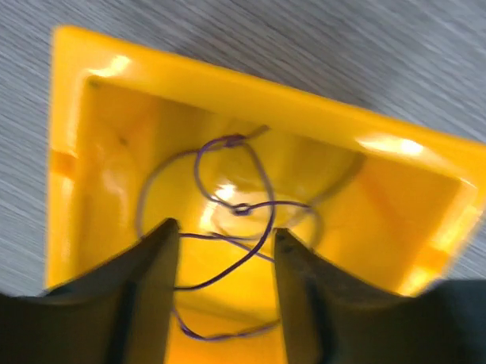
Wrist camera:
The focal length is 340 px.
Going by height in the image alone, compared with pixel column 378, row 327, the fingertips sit higher.
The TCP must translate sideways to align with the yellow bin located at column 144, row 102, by 1.4 inches left.
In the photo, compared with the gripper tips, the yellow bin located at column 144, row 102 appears higher.
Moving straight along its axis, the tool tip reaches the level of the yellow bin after 1.7 inches.
